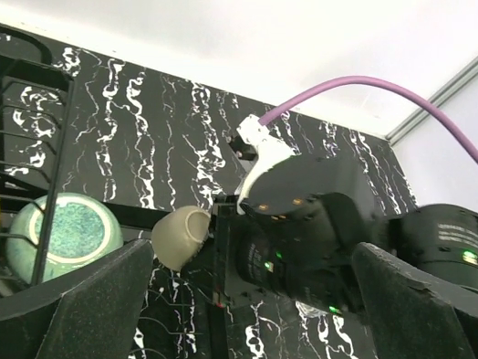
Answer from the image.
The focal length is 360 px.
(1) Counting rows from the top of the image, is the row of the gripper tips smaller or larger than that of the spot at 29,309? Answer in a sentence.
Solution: The row number is smaller for the gripper tips.
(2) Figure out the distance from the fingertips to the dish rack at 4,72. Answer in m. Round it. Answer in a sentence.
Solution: Distance is 0.23 metres.
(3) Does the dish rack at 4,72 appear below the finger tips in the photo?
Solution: No.
